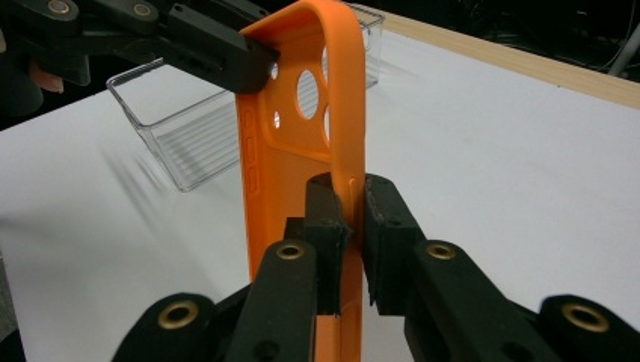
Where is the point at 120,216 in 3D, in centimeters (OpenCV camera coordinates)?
(-16.6, 3.0, 27.3)

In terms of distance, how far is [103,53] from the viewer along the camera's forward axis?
0.340 feet

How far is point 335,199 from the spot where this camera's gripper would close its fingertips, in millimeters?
32

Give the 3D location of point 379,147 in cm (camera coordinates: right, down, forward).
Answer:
(5.6, -3.1, 30.5)

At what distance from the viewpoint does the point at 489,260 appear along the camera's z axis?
0.722ft

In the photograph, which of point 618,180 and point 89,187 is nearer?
point 618,180

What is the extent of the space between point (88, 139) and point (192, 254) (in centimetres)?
21.0

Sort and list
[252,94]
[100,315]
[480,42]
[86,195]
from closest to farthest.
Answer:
1. [252,94]
2. [100,315]
3. [86,195]
4. [480,42]

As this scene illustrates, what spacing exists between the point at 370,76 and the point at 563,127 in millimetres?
200

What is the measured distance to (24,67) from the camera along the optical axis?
0.141m

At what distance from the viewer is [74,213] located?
278 mm

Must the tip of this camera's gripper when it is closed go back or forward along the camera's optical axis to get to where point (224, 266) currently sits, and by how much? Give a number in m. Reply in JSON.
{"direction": "forward", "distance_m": 0.120}

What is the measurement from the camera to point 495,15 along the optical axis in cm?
173.3

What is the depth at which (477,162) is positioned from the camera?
0.282 metres

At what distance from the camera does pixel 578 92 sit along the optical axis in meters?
0.337

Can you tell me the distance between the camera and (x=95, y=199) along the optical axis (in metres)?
0.287

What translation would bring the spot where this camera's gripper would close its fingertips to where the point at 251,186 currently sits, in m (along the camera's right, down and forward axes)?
(-0.039, -0.004, 0.032)

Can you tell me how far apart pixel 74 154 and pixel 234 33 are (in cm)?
30.9

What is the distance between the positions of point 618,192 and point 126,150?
43.5 centimetres

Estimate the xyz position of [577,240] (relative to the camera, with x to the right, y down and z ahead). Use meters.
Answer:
(0.178, 0.042, 0.225)

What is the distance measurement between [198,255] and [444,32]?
47.1 centimetres

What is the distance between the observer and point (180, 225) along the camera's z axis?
26.1 centimetres

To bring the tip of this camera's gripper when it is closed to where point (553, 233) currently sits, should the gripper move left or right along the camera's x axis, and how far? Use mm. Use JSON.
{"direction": "right", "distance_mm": 156}

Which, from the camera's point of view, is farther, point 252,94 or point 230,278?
point 230,278

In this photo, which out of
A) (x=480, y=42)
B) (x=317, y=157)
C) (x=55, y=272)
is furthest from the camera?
(x=480, y=42)

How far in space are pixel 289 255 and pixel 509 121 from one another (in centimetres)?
32.2

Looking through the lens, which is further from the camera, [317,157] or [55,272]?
[55,272]
